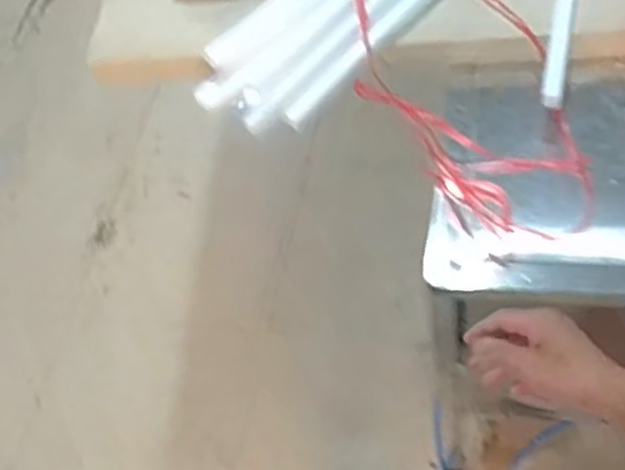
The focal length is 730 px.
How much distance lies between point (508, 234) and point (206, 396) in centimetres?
104.4

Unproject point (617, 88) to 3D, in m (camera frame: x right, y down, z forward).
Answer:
(0.369, -0.177, 0.852)

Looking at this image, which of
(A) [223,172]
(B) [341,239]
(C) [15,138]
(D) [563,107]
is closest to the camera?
(D) [563,107]

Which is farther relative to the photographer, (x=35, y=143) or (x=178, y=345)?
(x=35, y=143)

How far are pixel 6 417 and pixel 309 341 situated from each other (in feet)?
2.34

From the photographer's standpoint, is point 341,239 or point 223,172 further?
point 223,172

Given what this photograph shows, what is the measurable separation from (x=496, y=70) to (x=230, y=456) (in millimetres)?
1033

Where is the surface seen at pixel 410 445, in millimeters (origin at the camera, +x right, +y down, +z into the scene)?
(207, 440, 1491)

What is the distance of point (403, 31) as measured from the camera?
919mm

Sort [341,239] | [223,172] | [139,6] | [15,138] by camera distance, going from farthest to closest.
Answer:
[15,138] → [223,172] → [341,239] → [139,6]

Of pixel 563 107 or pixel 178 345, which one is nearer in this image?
pixel 563 107

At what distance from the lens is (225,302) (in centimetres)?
177.2

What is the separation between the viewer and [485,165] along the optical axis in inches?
32.20

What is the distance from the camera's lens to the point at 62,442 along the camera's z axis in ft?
5.49

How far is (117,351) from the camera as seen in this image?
1776mm

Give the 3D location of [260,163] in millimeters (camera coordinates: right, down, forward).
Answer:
(-125, -181, 1877)

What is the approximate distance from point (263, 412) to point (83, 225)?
72.1 cm

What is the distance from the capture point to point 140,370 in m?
1.75

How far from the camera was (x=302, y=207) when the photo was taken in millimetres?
1749

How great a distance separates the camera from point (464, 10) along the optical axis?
905 millimetres

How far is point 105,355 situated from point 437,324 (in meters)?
0.80

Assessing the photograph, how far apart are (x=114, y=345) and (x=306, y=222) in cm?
54.5

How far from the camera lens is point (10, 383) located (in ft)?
5.76
